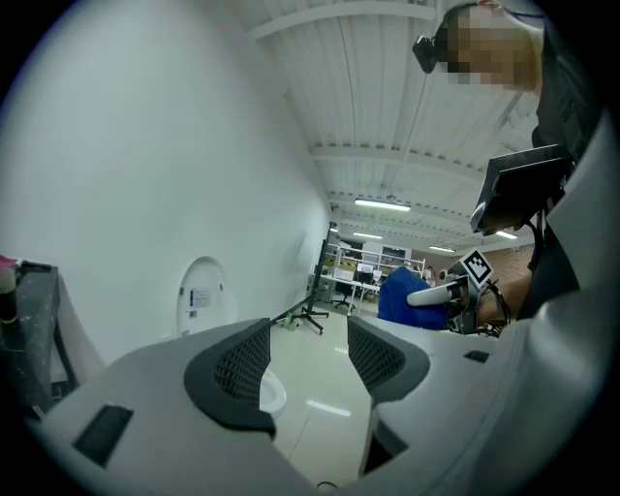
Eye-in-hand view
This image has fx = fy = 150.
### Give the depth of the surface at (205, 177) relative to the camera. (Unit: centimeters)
69.6 centimeters

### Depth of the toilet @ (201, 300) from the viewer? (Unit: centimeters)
66.3 centimeters

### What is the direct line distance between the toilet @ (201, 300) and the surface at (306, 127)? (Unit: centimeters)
241.0 centimeters

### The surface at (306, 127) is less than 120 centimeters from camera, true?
no

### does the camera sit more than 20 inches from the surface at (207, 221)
yes

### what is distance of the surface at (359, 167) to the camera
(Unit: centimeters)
245.1 centimeters

